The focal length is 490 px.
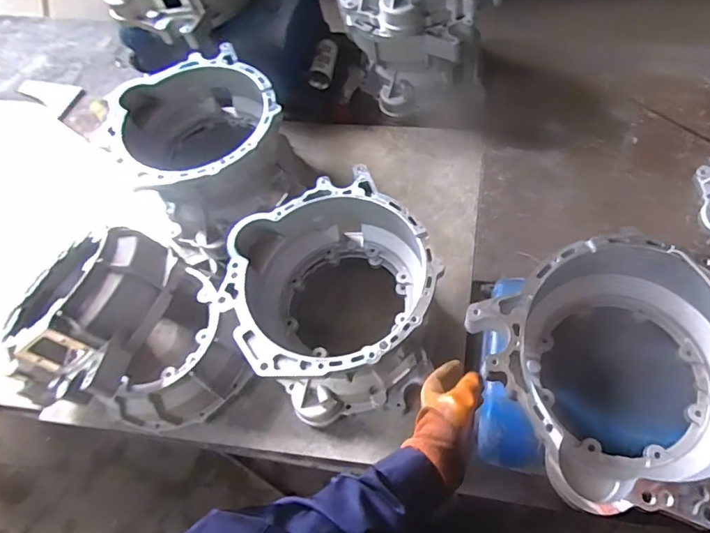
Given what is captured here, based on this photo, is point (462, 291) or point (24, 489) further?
point (24, 489)

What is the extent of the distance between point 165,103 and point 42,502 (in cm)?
110.1

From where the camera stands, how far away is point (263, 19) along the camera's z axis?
122.3 cm

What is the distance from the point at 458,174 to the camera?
1174mm

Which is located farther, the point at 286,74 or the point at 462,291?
the point at 286,74

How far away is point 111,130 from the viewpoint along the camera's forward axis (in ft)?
3.321

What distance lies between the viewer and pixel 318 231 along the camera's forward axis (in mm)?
928

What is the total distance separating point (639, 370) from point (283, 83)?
3.430 ft

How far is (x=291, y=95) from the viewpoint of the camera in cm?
129.6

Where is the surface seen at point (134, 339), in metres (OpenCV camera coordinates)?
(-0.365, 0.123, 0.892)

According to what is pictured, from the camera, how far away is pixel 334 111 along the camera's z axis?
1351 millimetres

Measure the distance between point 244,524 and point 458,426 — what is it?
0.231m

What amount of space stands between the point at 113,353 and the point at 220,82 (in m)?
0.636

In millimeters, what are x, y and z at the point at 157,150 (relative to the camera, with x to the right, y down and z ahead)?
(-429, -259, 1162)

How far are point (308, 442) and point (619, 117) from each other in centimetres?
105.2

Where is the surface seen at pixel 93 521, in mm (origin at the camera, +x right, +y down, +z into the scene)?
(-677, 671, 1407)

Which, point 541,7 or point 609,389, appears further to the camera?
point 541,7

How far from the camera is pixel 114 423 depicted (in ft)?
3.357

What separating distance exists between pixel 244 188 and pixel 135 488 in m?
0.907

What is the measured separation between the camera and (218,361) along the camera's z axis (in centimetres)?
93.1

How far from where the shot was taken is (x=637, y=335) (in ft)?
2.268

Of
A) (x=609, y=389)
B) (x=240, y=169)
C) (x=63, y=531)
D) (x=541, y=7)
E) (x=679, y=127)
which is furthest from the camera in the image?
(x=541, y=7)

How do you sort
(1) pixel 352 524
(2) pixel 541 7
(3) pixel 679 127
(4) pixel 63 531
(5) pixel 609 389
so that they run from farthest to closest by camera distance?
1. (2) pixel 541 7
2. (4) pixel 63 531
3. (3) pixel 679 127
4. (5) pixel 609 389
5. (1) pixel 352 524
